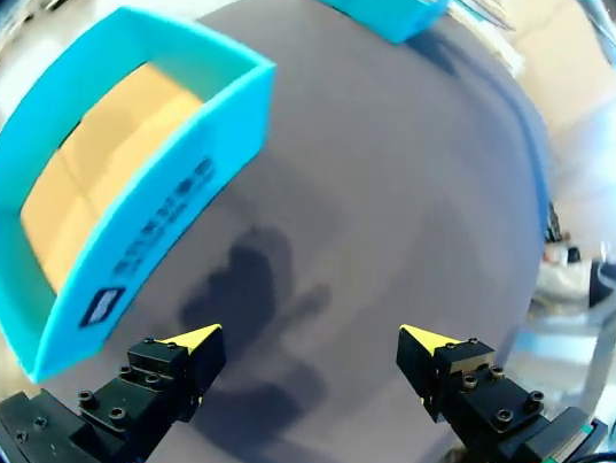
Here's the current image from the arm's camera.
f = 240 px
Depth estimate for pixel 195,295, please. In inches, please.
I'd say 9.9in.
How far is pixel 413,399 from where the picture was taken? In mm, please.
The depth is 288mm.
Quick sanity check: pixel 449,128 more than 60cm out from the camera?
No.
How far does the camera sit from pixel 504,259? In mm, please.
373mm from the camera.
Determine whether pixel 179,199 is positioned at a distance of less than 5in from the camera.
No.
